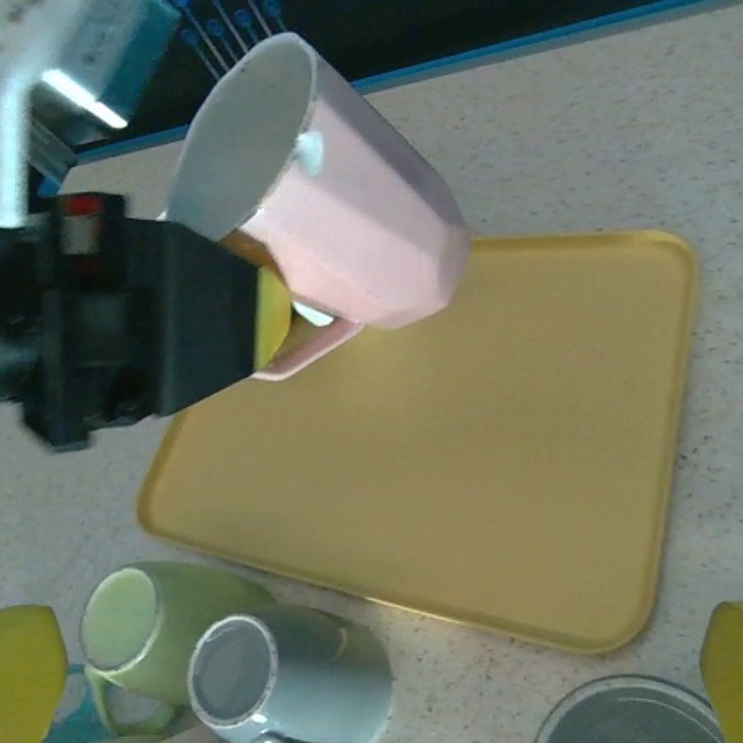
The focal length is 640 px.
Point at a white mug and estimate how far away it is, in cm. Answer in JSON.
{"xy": [282, 676], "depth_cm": 29.6}
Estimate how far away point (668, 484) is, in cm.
34.6
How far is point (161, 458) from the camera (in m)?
0.524
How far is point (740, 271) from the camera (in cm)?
39.0
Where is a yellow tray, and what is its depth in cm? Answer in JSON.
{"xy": [464, 468], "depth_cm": 40.8}
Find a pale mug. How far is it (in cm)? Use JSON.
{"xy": [291, 168], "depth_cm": 20.1}
